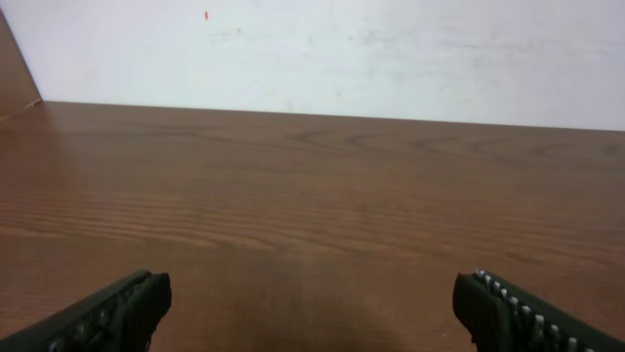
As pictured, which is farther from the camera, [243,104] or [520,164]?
[243,104]

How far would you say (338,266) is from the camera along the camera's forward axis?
309mm

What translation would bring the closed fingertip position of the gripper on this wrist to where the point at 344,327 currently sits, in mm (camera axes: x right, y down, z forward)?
(25, 89, 162)

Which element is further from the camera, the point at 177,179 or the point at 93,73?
the point at 93,73

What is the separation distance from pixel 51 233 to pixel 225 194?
181 millimetres

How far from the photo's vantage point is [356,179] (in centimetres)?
43.6

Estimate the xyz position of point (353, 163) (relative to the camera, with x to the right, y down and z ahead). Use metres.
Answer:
(0.056, -0.018, 0.467)

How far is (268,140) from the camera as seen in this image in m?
0.52

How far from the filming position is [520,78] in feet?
1.84

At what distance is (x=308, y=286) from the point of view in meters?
0.29

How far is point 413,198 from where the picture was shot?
0.41 metres

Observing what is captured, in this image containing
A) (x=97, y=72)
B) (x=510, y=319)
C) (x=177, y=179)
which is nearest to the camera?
(x=510, y=319)

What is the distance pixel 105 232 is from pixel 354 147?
1.153 feet

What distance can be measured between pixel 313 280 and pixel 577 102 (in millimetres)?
611

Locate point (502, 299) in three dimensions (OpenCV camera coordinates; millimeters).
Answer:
(48, 31, 80)

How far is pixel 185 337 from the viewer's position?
0.24 m

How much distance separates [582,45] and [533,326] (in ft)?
2.18

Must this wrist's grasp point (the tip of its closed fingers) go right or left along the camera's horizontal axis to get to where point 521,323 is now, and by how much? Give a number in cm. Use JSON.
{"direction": "right", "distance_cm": 4.9}

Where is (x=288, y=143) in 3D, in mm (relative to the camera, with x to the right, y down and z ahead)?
(-42, -53, 509)

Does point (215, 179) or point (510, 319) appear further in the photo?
point (215, 179)

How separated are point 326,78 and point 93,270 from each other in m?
0.45

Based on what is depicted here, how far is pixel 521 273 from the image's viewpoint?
311mm

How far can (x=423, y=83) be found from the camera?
0.57 m

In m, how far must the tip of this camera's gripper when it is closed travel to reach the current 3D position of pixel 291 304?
0.19

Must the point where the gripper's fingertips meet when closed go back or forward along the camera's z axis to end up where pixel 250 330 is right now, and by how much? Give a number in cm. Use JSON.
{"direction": "forward", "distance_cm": 15.5}

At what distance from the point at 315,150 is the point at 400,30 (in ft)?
0.82

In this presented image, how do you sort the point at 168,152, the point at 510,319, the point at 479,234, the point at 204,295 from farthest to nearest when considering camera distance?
the point at 168,152 > the point at 479,234 > the point at 204,295 > the point at 510,319
